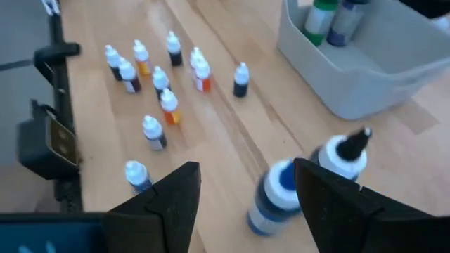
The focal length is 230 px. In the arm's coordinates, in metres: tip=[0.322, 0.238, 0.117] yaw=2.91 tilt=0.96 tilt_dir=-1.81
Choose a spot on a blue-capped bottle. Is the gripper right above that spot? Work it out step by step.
Blue-capped bottle: pixel (275, 206)
Where the gripper would land: (235, 224)
Offset right in the picture ~ 0.021 m
Offset up in the picture ~ -0.006 m, ignoring height (the point only appears above the landing spot because of the viewpoint)
Picture right, in the arm's axes = (cos(yaw), sin(yaw)) = (cos(2.91), sin(2.91)) = (-0.973, 0.230)
Picture up, in the arm's axes = (-sin(yaw), cos(yaw)) = (-0.230, -0.973)
Move = offset right * picture right + offset up * picture up = 0.021 * (-0.973, 0.230) + (-0.006) * (-0.230, -0.973) = (-0.019, 0.011) m
Goal = tip + move = (0.322, 0.238) + (-0.019, 0.011) = (0.303, 0.249) m
Distance to move = sqrt((-0.019)**2 + 0.011**2) = 0.022 m
Lined up (within 0.02 m)? 0.022 >= 0.02, so no
